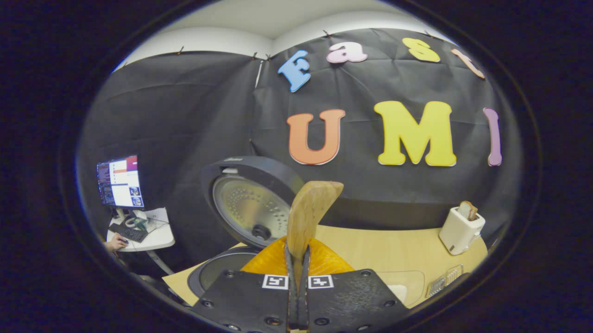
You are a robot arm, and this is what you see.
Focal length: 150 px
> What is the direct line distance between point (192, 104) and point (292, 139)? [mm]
747 mm
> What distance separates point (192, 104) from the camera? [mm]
722 mm
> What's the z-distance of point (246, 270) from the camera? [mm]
78 mm
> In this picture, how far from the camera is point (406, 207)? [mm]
521 mm
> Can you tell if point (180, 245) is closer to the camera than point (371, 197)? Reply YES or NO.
NO
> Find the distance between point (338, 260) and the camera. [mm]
93 mm
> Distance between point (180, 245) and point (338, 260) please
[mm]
1256 mm
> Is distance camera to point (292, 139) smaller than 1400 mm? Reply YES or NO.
YES
